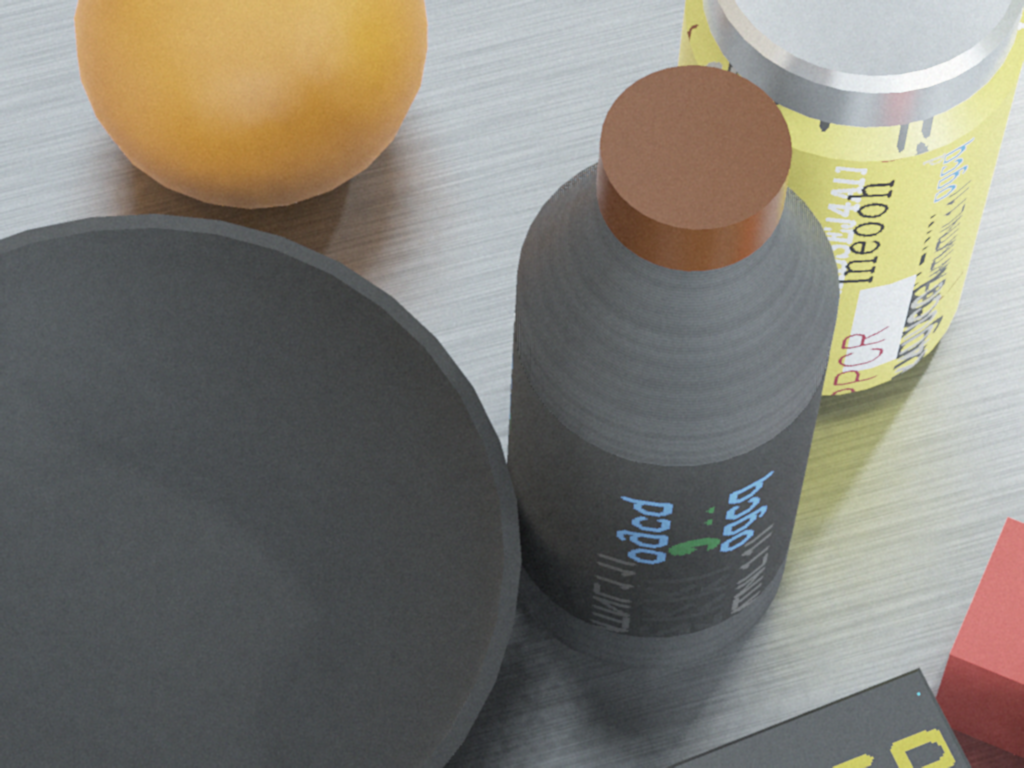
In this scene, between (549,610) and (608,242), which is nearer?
(608,242)

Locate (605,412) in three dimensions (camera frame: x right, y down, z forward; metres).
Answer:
(0.015, 0.005, 0.598)

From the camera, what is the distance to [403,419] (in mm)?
683

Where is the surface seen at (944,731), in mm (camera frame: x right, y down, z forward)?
(69, 55, 582)

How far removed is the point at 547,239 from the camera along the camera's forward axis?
0.60 meters

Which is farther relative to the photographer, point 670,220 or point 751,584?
point 751,584

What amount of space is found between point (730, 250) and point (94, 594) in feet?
0.56

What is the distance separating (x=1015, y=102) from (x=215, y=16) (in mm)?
171

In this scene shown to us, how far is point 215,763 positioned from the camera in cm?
66.8

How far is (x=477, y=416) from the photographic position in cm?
66.5

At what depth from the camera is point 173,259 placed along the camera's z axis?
0.69 m

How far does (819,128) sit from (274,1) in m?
0.11

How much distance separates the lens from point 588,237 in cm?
58.7

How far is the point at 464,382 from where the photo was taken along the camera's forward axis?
66.8 centimetres

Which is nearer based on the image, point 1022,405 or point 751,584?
point 751,584

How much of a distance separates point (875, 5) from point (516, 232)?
12.8cm

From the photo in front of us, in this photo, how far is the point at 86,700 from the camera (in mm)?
673
